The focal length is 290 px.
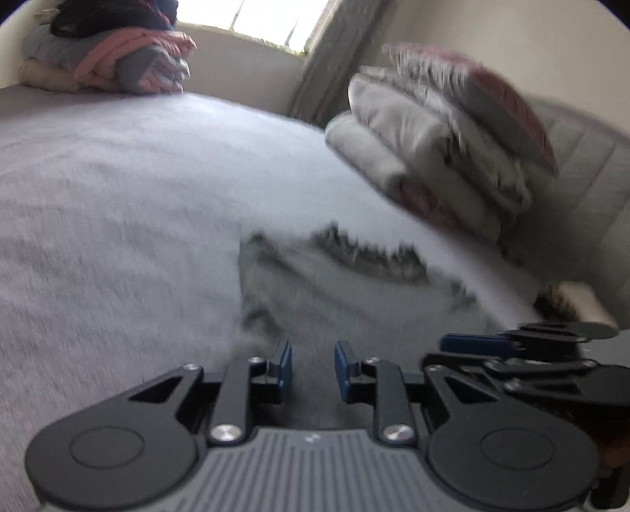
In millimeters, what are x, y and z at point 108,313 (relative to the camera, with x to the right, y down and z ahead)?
(-122, 22, 144)

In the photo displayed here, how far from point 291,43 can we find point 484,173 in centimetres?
229.0

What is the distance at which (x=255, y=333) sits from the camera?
7.04 inches

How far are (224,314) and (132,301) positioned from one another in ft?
0.20

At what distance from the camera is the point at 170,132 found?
0.49 metres

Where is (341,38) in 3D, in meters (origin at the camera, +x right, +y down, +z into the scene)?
(0.229, -1.843, 1.715)

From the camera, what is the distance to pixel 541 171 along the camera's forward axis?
0.76m

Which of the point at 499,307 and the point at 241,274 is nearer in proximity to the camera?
the point at 241,274

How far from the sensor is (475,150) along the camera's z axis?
0.55 m

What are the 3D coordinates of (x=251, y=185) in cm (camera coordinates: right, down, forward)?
(-8.7, -13.0, 39.9)

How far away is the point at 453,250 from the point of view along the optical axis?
547mm

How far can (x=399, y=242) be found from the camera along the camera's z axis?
44.1cm

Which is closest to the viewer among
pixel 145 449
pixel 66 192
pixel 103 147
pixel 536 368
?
pixel 145 449

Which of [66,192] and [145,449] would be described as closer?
[145,449]

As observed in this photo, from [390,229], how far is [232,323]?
14.37 inches

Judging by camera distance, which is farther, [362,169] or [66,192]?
[362,169]

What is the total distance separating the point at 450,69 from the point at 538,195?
1.806 feet

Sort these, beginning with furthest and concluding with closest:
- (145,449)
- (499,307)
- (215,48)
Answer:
(215,48)
(499,307)
(145,449)

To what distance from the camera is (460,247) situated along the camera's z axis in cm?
59.8

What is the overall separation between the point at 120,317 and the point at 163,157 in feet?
1.04

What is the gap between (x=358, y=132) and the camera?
2.728 feet

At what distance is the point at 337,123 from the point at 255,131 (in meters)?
0.34

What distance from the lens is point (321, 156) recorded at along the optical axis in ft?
2.57
